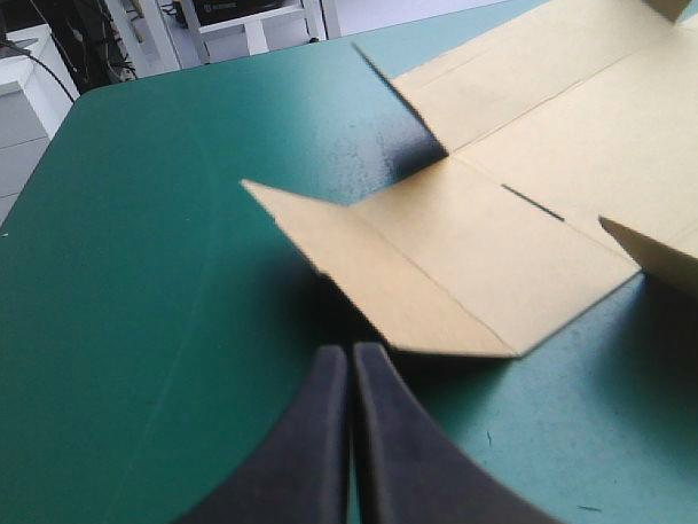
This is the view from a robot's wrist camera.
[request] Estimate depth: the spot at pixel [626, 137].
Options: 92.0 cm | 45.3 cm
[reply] 45.3 cm
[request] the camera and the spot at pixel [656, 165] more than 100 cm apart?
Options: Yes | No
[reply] No
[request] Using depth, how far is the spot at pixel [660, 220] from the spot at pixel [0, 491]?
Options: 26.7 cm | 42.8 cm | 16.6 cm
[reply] 42.8 cm
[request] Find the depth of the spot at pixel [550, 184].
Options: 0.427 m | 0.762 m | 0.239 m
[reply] 0.427 m
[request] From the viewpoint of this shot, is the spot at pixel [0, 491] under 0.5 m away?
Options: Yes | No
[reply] Yes
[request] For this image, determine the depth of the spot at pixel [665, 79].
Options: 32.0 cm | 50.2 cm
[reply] 50.2 cm
